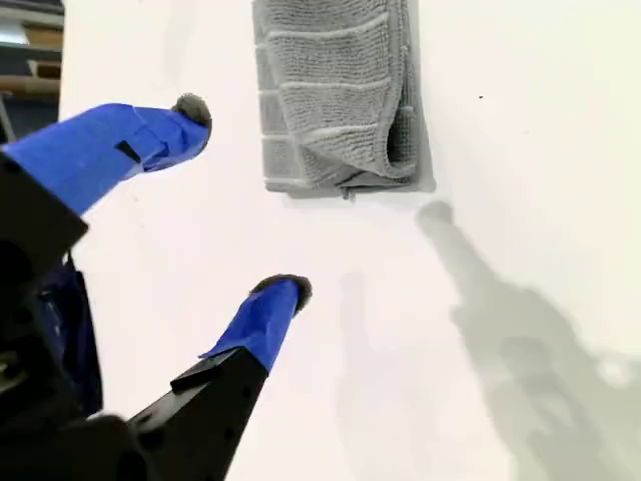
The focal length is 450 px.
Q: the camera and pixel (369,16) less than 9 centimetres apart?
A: no
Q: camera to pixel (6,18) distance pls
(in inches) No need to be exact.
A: ~66 inches
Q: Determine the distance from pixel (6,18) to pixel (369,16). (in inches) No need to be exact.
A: ~81 inches
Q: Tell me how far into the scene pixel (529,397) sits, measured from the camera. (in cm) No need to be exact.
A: ~19 centimetres
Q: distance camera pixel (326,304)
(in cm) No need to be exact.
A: ~27 centimetres
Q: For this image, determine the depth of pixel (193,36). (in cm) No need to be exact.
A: ~33 centimetres
